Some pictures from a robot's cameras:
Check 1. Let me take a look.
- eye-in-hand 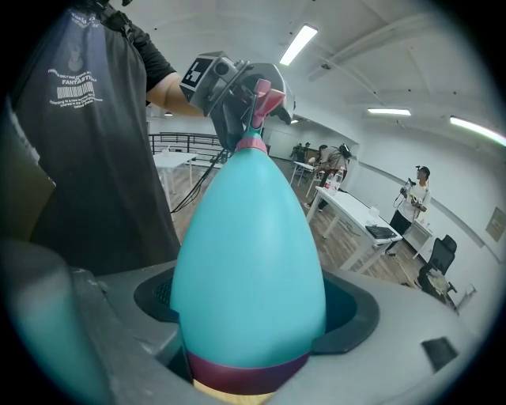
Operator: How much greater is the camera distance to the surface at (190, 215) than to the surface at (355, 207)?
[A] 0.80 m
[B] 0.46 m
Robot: A
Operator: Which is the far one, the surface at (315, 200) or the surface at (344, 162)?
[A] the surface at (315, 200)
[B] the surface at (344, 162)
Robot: B
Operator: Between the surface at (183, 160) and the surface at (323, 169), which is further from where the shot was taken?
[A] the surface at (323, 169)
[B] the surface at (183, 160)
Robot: A
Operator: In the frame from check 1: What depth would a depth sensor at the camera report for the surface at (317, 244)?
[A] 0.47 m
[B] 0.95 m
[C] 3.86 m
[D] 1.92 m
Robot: D
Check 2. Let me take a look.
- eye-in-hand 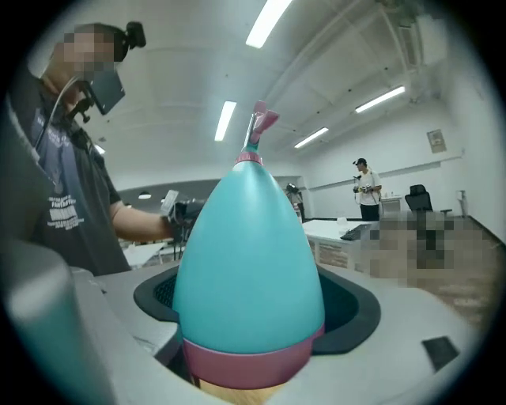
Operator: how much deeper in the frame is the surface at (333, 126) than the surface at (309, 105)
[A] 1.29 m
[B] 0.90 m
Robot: B
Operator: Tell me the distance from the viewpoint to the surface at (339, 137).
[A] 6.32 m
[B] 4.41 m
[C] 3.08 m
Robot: B
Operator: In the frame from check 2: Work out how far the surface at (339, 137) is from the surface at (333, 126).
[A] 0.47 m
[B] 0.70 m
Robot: B
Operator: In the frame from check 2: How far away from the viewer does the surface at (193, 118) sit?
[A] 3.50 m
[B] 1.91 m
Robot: A
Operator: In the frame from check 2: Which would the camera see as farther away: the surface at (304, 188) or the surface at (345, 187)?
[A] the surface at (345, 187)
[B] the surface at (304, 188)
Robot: B
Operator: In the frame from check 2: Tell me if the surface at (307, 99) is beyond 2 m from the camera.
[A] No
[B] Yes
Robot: B
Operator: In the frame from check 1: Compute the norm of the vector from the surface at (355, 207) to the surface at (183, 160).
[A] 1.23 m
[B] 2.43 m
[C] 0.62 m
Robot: B
